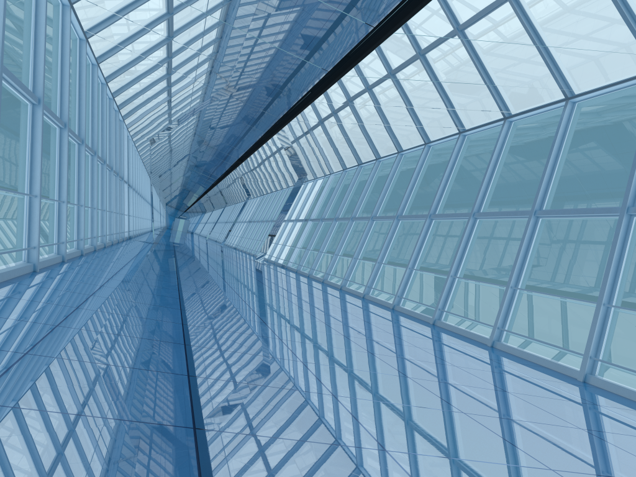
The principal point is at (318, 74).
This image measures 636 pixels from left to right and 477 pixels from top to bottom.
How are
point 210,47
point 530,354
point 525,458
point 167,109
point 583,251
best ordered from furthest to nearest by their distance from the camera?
point 583,251 → point 167,109 → point 210,47 → point 530,354 → point 525,458

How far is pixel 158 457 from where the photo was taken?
2.17m

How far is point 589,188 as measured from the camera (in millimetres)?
44220

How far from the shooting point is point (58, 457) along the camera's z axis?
79.1 inches

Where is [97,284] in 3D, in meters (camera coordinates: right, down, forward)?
(-2.90, 2.76, 6.93)

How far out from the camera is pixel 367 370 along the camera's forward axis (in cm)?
471

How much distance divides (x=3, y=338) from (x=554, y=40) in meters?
6.42

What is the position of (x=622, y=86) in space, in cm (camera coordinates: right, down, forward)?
(515, 20, 889)

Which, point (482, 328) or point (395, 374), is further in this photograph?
point (482, 328)

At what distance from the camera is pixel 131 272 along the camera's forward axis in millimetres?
9219

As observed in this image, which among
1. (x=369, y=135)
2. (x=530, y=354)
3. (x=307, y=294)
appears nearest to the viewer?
(x=530, y=354)

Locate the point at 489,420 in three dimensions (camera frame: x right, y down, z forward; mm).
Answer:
(1231, 2480, 3768)

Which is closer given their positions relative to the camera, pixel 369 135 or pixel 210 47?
pixel 210 47

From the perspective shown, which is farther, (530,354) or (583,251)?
(583,251)

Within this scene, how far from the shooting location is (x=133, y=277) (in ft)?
27.6

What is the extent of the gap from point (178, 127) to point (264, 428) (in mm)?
15663

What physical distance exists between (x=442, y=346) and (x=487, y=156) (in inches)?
1396

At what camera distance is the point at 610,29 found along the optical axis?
20.8 feet

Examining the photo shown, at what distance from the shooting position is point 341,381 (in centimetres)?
410

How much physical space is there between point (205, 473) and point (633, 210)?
7.01 m

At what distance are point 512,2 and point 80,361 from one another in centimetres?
489

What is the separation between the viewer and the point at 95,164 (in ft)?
42.9

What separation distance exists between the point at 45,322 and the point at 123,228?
17.2 meters
